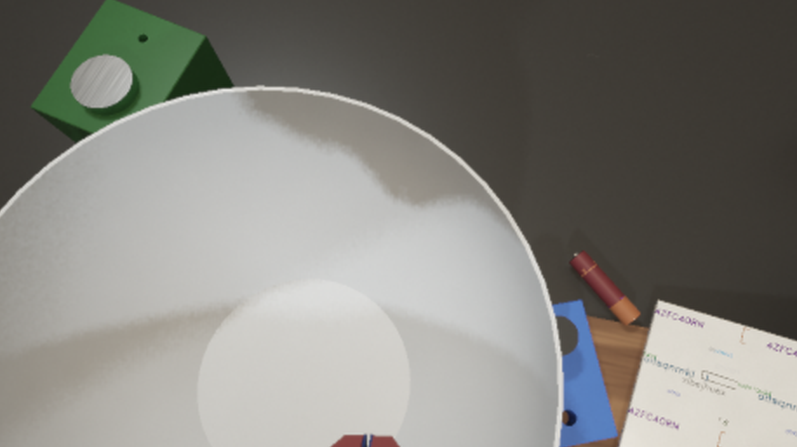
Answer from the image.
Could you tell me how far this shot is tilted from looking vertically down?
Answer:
20 deg
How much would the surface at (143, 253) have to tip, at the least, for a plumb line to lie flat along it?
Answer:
31 deg
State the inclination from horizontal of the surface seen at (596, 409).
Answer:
0 deg
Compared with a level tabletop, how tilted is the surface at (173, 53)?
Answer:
0 deg
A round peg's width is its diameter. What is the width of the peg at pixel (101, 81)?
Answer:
2.9cm
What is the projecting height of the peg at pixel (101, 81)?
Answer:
0.6cm
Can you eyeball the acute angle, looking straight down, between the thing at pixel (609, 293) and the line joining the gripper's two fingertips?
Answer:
51 deg
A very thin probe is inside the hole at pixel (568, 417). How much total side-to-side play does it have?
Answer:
0.8cm
